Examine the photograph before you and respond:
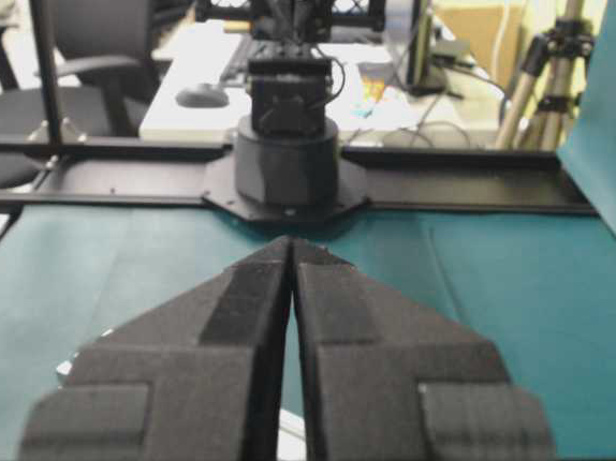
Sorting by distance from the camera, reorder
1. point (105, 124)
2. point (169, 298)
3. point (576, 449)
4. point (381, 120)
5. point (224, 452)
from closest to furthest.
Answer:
point (224, 452) < point (576, 449) < point (169, 298) < point (381, 120) < point (105, 124)

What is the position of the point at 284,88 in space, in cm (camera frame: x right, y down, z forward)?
(-2.2, -13.7, 67.0)

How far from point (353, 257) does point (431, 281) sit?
0.271 ft

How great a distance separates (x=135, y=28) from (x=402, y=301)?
1559 millimetres

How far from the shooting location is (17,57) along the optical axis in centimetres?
208.2

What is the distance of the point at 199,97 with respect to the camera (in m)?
1.045

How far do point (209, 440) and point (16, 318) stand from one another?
0.570 metres

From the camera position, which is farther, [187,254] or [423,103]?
[423,103]

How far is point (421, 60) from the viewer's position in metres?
1.199

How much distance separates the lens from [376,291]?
11.4cm

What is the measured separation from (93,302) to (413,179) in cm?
42.2

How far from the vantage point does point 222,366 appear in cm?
8.6

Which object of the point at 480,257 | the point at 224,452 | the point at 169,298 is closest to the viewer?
the point at 224,452

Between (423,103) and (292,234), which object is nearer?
(292,234)

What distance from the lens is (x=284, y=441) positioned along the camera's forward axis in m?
0.474

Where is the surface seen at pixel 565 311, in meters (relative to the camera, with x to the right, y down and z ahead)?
(0.235, 0.074, 0.642)

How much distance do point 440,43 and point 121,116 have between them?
658mm

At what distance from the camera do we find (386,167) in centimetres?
88.5

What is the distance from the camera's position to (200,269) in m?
0.672

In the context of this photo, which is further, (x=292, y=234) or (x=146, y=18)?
(x=146, y=18)

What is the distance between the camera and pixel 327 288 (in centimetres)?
11.6

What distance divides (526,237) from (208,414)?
0.722m

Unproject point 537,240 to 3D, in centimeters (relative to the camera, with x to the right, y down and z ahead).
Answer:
(24.6, 1.1, 75.3)
